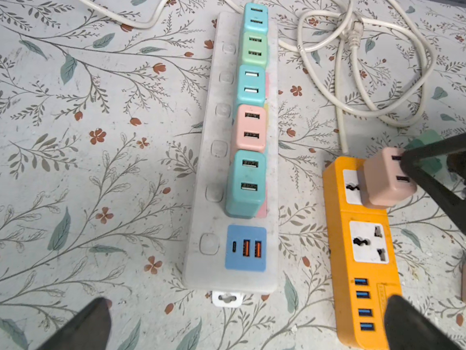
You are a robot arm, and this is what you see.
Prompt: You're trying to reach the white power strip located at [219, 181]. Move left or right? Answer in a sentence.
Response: To bring the tool in line with the white power strip located at [219, 181], nudge it left.

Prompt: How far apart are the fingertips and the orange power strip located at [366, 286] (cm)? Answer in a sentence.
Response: The gap from the gripper tips to the orange power strip located at [366, 286] is around 18.2 cm.

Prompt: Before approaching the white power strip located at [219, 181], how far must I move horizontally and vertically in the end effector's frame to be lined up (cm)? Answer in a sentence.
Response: The in-plane displacement from the gripper axis to the white power strip located at [219, 181] amounts to 2.4 cm left and 4.8 cm down.

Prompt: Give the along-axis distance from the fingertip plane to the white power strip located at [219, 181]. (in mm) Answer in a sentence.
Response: The forward offset of the white power strip located at [219, 181] from the gripper's fingertips along the tool axis is 153 mm.

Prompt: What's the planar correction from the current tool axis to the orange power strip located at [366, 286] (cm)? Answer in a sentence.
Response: To line the gripper up with the orange power strip located at [366, 286] in its own frame, it should move 10.2 cm right and 11.3 cm down.

